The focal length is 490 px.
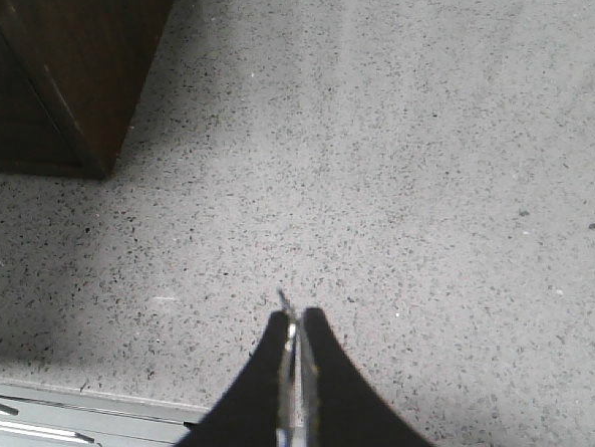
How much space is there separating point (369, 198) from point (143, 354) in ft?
0.52

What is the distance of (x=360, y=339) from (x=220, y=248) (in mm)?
96

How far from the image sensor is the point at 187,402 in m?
0.25

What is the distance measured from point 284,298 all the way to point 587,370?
0.16 meters

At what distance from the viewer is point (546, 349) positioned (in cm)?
26.0

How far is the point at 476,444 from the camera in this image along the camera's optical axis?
9.36 inches

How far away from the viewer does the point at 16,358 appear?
260mm

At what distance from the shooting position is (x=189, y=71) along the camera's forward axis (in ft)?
1.20

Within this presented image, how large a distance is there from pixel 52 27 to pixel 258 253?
0.15 m

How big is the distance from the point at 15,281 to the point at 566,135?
0.35 metres

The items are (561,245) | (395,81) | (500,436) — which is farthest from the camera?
(395,81)

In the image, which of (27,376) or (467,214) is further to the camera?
(467,214)

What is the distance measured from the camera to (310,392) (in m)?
0.08

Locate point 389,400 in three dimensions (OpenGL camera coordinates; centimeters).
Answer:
(4.6, -8.8, -24.8)

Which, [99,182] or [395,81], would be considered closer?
[99,182]

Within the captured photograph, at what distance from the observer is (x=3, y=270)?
284 mm

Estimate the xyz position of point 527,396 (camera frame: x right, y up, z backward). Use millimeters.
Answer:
(114, -85, -248)

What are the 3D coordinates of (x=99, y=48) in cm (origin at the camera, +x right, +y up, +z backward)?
(-11.4, 10.1, -28.2)

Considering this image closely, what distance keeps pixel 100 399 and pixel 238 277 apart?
0.09 metres

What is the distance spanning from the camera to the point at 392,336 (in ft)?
0.87

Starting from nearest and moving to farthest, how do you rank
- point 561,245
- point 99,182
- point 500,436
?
point 500,436, point 561,245, point 99,182

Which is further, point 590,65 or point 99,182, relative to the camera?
point 590,65

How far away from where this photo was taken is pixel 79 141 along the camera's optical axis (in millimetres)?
281
